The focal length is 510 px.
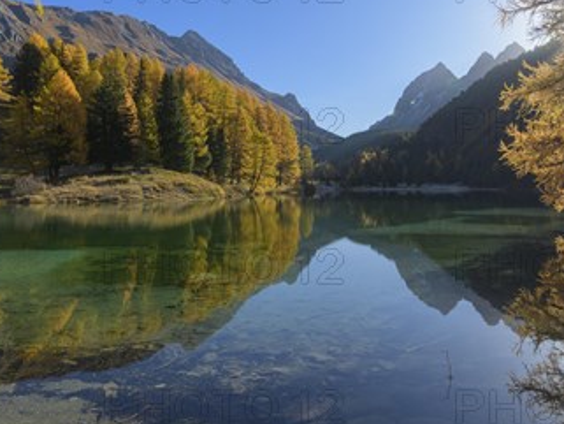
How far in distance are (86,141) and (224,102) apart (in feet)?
78.4

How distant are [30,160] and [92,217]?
27686 millimetres

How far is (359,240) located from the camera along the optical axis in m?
25.2

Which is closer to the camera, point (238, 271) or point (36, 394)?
point (36, 394)

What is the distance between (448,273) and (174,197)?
41772 millimetres

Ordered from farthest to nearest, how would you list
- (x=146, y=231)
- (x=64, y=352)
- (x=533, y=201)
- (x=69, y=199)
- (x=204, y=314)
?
(x=533, y=201) → (x=69, y=199) → (x=146, y=231) → (x=204, y=314) → (x=64, y=352)

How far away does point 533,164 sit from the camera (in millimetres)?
15232

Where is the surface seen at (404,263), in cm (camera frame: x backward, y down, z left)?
(-1775, 170, -419)

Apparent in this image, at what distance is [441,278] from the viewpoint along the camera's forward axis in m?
14.5

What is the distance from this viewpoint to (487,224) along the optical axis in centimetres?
3150

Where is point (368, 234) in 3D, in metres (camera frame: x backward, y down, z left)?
(-27.38, 1.15, -4.54)

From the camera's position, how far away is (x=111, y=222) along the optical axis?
31.1 meters

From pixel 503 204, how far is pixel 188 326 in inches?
2074

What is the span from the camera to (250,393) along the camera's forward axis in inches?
282

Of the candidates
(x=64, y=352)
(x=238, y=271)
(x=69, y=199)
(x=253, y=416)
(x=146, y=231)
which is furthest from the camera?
(x=69, y=199)

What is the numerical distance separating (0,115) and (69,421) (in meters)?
81.3

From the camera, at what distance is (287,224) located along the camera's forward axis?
32.4 metres

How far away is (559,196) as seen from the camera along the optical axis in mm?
15918

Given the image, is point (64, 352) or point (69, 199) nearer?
point (64, 352)

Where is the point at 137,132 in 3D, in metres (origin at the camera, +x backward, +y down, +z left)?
(-59.20, -9.33, 16.86)

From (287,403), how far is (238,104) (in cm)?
7284

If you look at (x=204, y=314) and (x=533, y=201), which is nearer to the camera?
(x=204, y=314)

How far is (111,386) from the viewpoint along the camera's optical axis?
7.30 m
